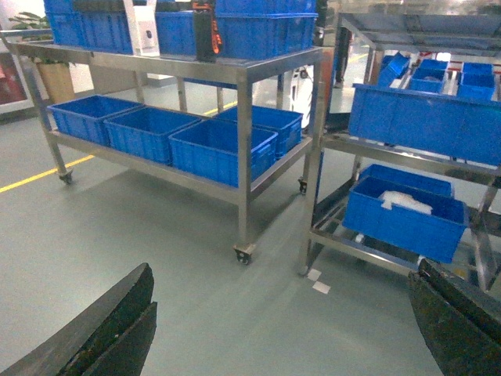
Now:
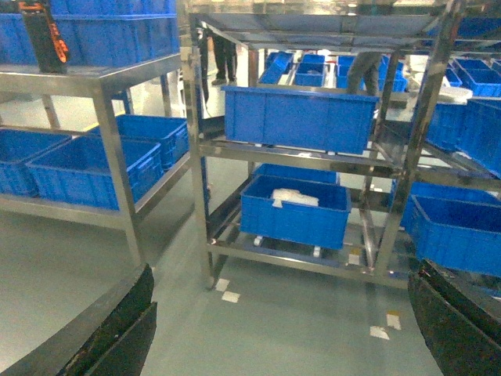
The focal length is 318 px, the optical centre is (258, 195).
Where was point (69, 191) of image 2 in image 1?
[197, 164]
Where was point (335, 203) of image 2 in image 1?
[449, 216]
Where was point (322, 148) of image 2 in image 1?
[446, 153]
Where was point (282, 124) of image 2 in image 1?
[410, 126]
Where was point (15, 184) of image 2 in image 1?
[156, 152]
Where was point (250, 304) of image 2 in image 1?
[340, 299]
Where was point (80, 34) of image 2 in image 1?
[229, 30]
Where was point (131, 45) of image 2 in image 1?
[272, 40]
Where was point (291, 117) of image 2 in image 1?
[421, 120]
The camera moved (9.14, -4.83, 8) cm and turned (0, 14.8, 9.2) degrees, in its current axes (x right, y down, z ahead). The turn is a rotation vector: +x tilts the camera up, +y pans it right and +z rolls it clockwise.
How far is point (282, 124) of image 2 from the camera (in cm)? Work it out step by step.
Same point in image 1: (410, 126)
Lens distortion: small
With the camera's turn undone = (410, 126) rotated by (0, -14.8, -9.2) degrees = (307, 116)
Parallax in x = 307 − 282 = 25 px
Pixels from centre = 307 − 258 = 49 px
Depth = (focal length × move right − pixels from centre × move ahead) ÷ parallax = (318 × 9.14 − 49 × 8) ÷ 25 = (2906.52 − 392) ÷ 25 = 2514.52 ÷ 25 = 100.6 cm
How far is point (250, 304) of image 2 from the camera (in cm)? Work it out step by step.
Same point in image 1: (340, 299)
Lens distortion: small
With the camera's turn undone = (340, 299) rotated by (0, -14.8, -9.2) degrees = (271, 288)
Parallax in x = 271 − 250 = 21 px
Pixels from centre = 271 − 258 = 13 px
Depth = (focal length × move right − pixels from centre × move ahead) ÷ parallax = (318 × 9.14 − 13 × 8) ÷ 21 = (2906.52 − 104) ÷ 21 = 2802.52 ÷ 21 = 133.5 cm
